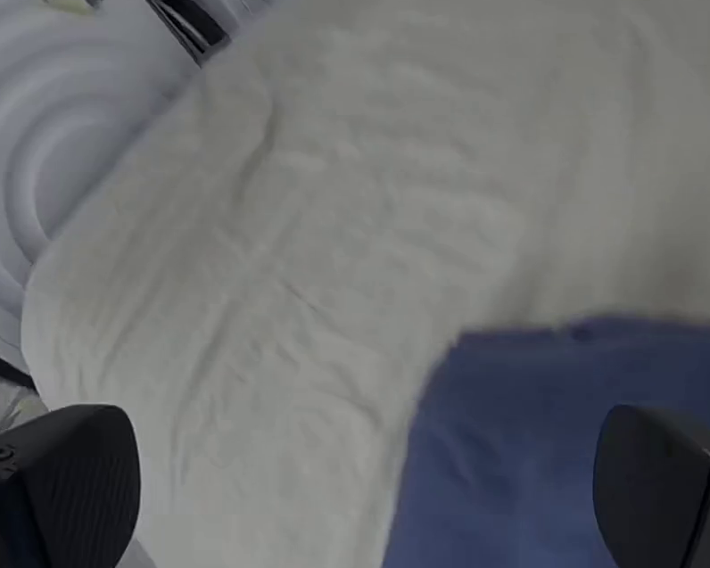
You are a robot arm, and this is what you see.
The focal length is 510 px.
> From the camera's point of view, which is nearer: point (666, 73) or point (104, 91)?
point (666, 73)
> Find the depth of point (283, 102). (in cm) Number only.
48.8
> Give me the depth of point (64, 188). (in cm) Number only.
64.1
> Measured from the camera, is point (157, 147) farther than point (334, 424)?
Yes
> I want to know how far point (324, 282) is from the camera. (in cm) Number only.
33.9
> What is the Euclidean distance between point (64, 188) and point (283, 102), in cm? Number only.
38.1
> Point (324, 282) from point (104, 91), distance, in cm? Number only.
52.4
